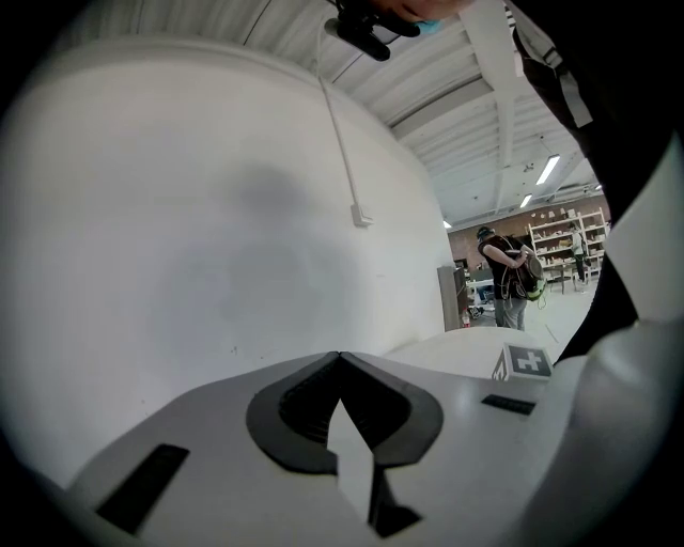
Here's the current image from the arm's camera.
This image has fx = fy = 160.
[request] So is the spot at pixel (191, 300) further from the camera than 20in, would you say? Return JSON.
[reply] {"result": false}
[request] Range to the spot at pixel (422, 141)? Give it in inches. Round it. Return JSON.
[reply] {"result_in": 64}
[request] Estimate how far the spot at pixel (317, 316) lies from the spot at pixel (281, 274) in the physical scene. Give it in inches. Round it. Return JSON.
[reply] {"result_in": 6}
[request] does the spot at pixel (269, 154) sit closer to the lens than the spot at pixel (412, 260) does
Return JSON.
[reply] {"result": true}
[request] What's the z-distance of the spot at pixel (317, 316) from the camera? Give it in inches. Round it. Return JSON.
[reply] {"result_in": 18}
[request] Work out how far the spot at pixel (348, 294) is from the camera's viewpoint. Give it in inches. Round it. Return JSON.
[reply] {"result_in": 21}
